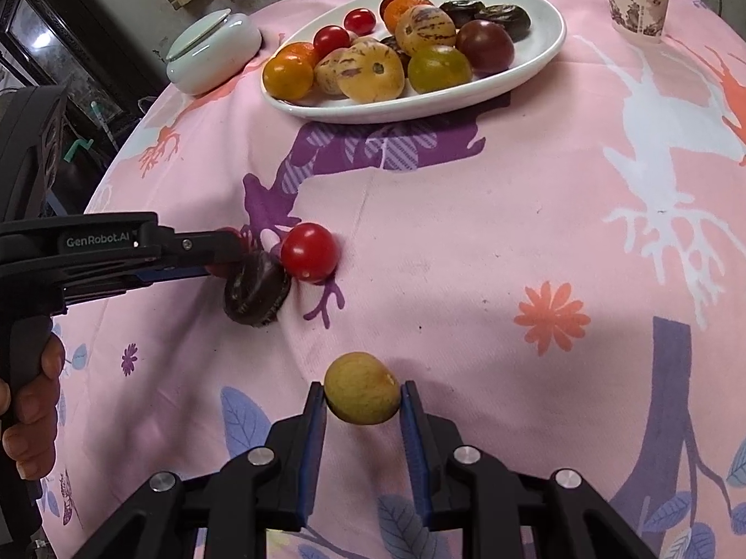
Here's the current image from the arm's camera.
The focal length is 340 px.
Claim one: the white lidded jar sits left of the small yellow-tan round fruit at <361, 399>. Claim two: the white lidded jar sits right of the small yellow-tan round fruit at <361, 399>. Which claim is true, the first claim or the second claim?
the first claim

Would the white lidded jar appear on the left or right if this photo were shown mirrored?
right

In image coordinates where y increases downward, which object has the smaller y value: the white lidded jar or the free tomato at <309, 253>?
the white lidded jar

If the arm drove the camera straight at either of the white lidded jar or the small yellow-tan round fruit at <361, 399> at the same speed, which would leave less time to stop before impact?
the small yellow-tan round fruit

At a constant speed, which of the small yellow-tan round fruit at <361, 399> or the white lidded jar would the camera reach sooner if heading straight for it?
the small yellow-tan round fruit

